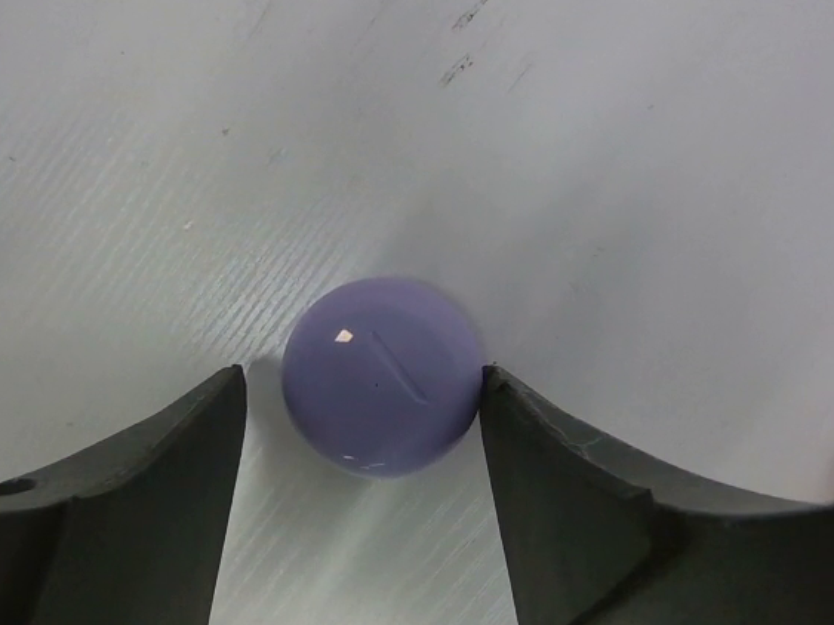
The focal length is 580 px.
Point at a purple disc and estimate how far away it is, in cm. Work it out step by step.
Position in the image: (384, 359)
Opposite edges: (282, 377), (480, 377)
Size in pixels = 480 − 282 = 198 px
Real size ≈ 4.8 cm
Distance = focal length × real size ÷ size in pixels = 580 × 4.8 ÷ 198 = 14.1 cm
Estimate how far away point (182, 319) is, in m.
0.16
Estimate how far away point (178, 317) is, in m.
0.16
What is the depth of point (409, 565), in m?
0.15
